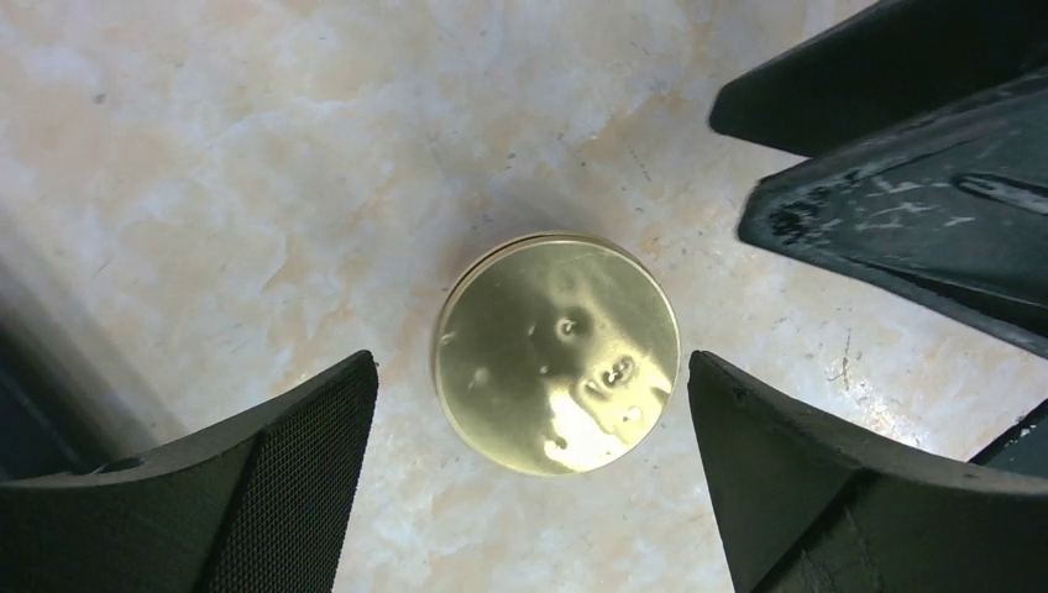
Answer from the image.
[request] Does the gold lid @ <557, 339> surpass 50mm in width?
[reply] Yep
[request] From where this photo was taken, how far away is the gold lid @ <557, 339>?
[reply] Roughly 172mm.
